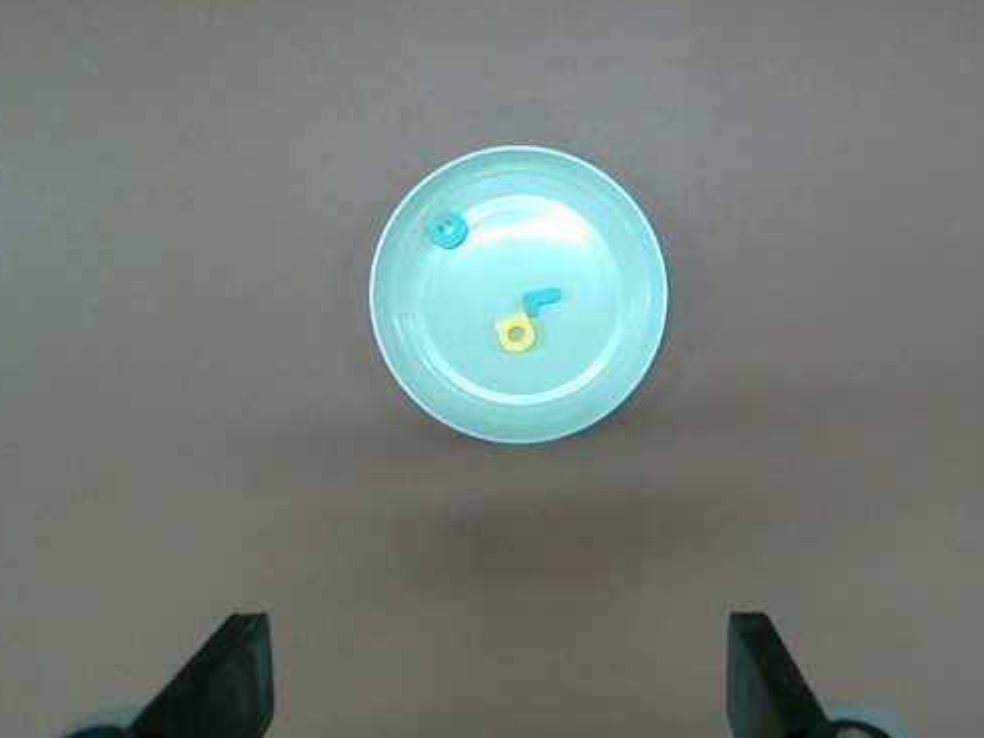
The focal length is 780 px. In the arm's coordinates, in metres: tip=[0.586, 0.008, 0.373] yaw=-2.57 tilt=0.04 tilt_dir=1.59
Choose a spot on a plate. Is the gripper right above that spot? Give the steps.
Plate: pixel (511, 228)
Spot straight below the gripper: (547, 363)
Gap right in the picture ≈ -0.022 m
Gap up in the picture ≈ 0.094 m
Picture right, in the arm's axes = (cos(yaw), sin(yaw)) = (cos(-2.57), sin(-2.57)) = (-0.841, -0.541)
Picture up, in the arm's axes = (-sin(yaw), cos(yaw)) = (0.541, -0.841)
Move = gap right × picture right + gap up × picture up = -0.022 × (-0.841, -0.541) + 0.094 × (0.541, -0.841) = (0.069, -0.067) m
Target = tip + move = (0.586, 0.008) + (0.069, -0.067) = (0.655, -0.059) m
Distance to move = √(0.069² + (-0.067)²) = 0.096 m
Lined up (within 0.02 m)? 0.096 ≥ 0.02, so no
